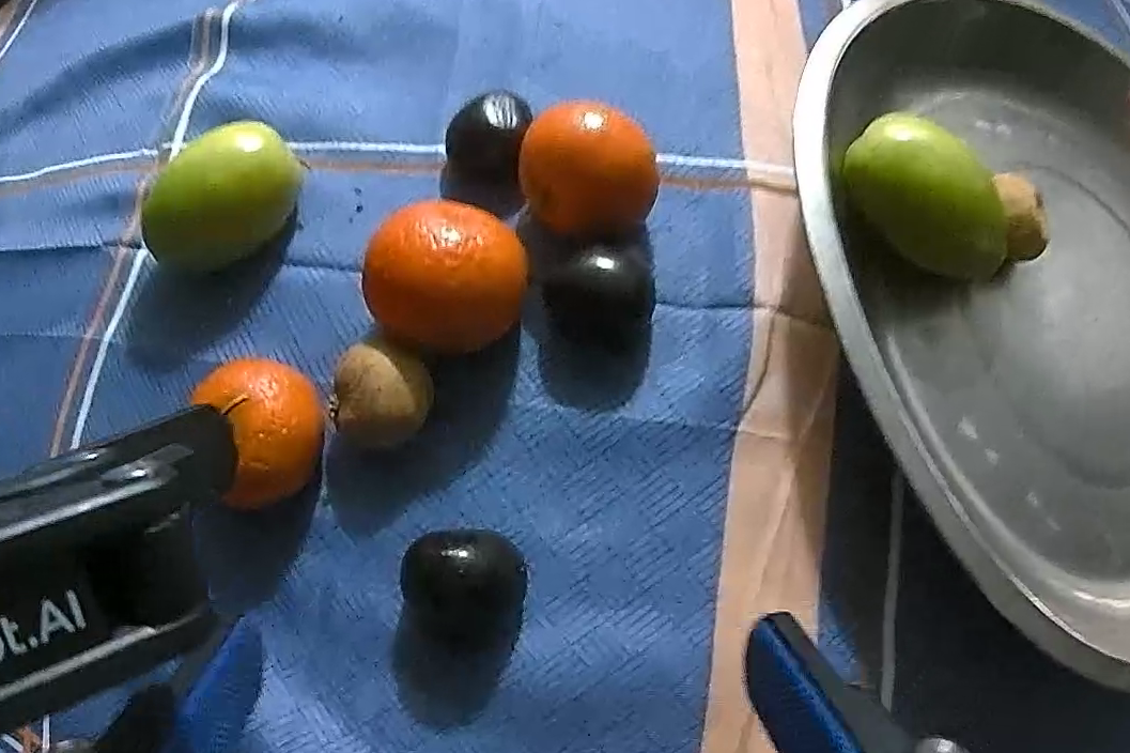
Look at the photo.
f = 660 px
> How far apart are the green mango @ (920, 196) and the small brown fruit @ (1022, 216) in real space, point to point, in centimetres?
Close to 4 centimetres.
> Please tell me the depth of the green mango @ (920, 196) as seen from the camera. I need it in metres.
About 0.13 metres from the camera.
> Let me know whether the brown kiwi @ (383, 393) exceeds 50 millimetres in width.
No
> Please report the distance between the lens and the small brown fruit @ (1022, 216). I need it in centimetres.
It's roughly 14 centimetres from the lens.
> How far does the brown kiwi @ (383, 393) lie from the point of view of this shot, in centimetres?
The camera is 15 centimetres from the brown kiwi @ (383, 393).
